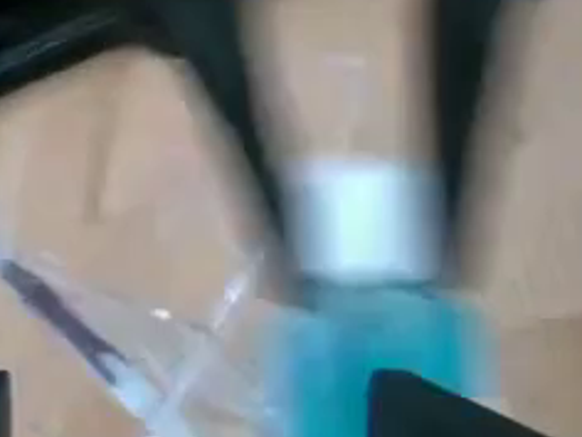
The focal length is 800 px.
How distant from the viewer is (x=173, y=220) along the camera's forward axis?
412 millimetres

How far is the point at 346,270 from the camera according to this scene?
5.12 inches

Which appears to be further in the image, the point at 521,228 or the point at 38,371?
the point at 38,371

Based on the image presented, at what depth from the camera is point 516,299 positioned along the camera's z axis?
324 mm

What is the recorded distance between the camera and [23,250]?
1.435 feet

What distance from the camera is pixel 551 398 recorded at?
0.29 metres

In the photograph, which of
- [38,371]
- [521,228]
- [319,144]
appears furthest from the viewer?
[319,144]

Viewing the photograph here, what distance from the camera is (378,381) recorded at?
0.11 metres

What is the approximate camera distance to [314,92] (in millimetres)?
436

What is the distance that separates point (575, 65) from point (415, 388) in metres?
0.32

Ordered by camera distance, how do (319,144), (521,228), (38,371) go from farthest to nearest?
(319,144)
(38,371)
(521,228)

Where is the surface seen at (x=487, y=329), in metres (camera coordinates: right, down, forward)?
(0.070, 0.042, 0.319)

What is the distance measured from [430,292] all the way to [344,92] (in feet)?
0.99

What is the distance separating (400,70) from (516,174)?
93 mm

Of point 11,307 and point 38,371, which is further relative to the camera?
point 11,307

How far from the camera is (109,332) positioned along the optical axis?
1.241 ft

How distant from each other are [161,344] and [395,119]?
0.508 feet

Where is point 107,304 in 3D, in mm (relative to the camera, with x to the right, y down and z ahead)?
(-92, 43, 390)

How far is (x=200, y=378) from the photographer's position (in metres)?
0.34

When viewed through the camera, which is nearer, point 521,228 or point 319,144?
point 521,228

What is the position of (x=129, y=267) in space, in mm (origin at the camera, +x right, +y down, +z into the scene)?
(-83, 25, 402)

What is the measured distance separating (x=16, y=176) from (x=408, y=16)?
0.810 ft

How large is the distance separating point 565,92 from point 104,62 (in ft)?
0.93
